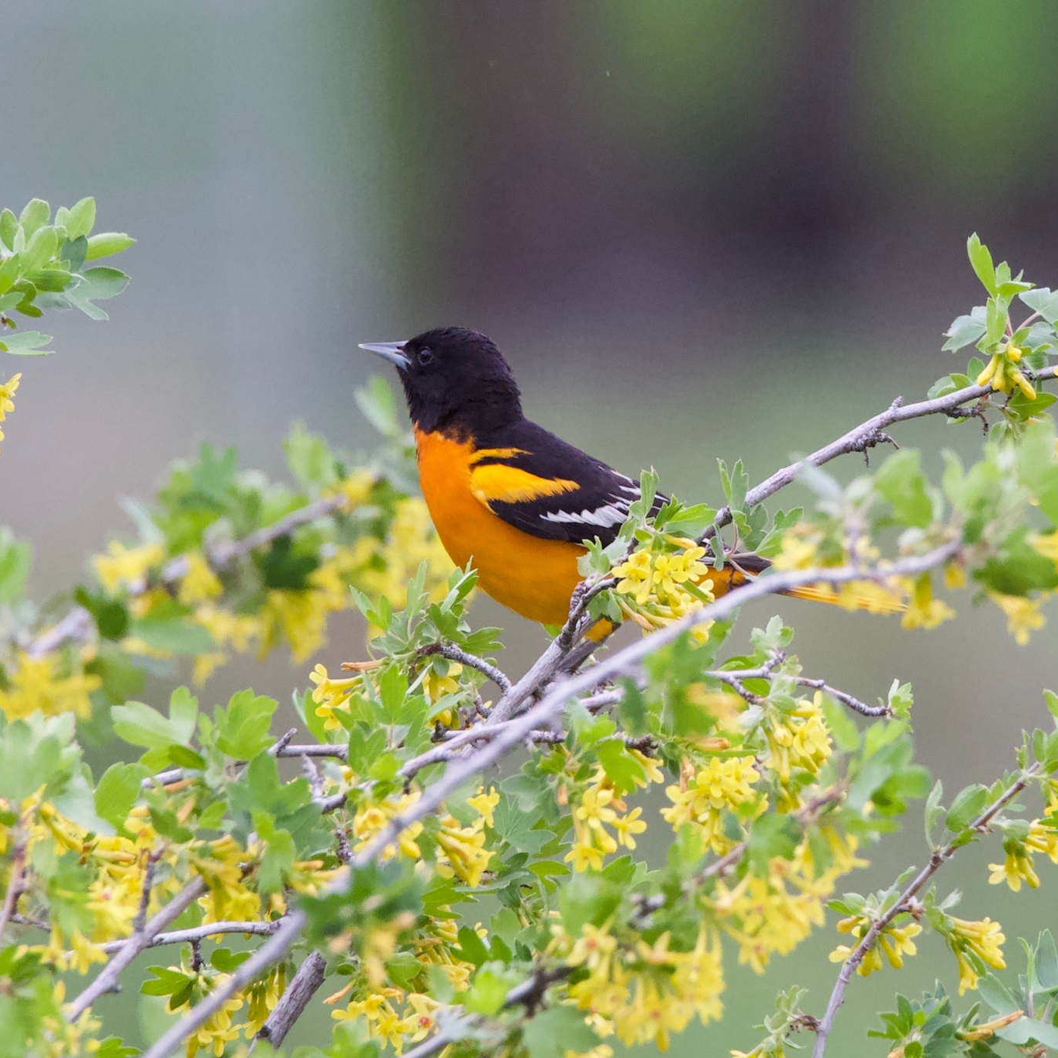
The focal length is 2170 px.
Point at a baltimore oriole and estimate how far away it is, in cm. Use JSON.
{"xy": [515, 480], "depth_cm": 66.0}
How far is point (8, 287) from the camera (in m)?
0.437
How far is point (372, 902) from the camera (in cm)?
37.4
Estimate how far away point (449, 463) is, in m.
0.680
